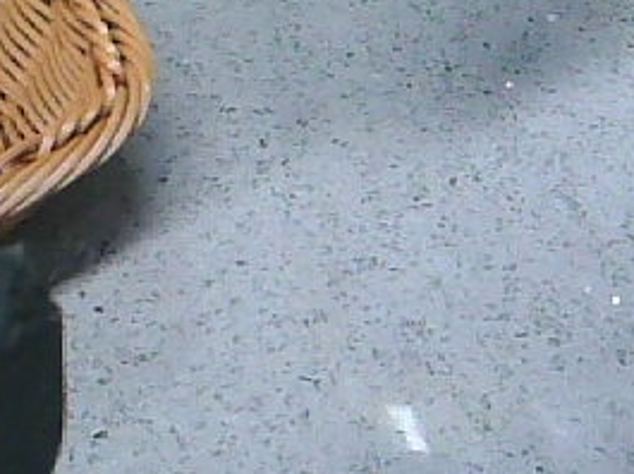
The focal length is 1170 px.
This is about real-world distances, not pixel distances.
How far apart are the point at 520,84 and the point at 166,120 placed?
0.117 metres

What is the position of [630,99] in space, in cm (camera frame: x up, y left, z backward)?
(4.5, -10.4, -38.1)

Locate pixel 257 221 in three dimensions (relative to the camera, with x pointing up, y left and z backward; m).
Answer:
(0.005, 0.018, -0.361)

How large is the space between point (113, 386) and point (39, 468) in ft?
0.744

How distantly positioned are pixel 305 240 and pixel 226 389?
0.051m

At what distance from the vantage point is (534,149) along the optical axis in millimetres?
371

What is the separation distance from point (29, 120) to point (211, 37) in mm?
74

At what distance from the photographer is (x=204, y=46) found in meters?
0.399

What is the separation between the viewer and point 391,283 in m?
0.347

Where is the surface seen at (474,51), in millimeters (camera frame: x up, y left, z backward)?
(63, -54, -395)

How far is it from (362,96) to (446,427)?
0.117 m

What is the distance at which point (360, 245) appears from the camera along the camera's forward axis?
1.163 feet

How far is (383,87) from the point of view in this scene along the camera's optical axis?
387mm

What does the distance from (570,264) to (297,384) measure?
0.287ft

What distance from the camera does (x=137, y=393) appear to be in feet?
1.089

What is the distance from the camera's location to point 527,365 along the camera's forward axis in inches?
13.03

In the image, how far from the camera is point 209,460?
32.1cm

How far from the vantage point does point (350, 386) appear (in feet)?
1.083
